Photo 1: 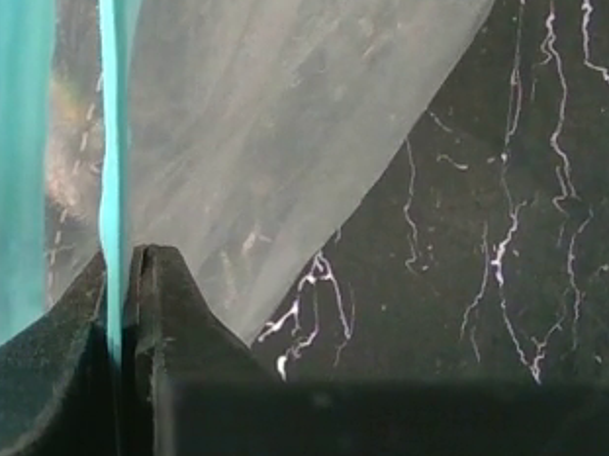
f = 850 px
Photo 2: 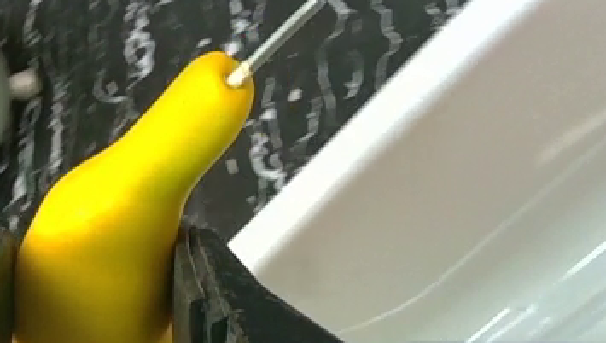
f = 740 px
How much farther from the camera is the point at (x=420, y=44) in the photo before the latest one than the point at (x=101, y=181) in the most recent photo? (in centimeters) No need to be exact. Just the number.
22

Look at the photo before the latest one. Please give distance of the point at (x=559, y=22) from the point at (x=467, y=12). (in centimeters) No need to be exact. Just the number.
4

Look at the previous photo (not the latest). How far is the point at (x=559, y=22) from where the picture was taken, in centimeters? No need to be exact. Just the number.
31

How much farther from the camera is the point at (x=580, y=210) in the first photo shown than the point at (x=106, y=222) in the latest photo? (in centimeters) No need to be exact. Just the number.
20

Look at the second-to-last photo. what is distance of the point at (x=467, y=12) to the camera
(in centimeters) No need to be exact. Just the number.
33

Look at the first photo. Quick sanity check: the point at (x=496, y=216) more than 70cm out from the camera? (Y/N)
N

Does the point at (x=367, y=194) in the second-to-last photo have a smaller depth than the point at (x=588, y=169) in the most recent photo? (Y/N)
N

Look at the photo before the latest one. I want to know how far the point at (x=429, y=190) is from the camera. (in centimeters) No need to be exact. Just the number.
35

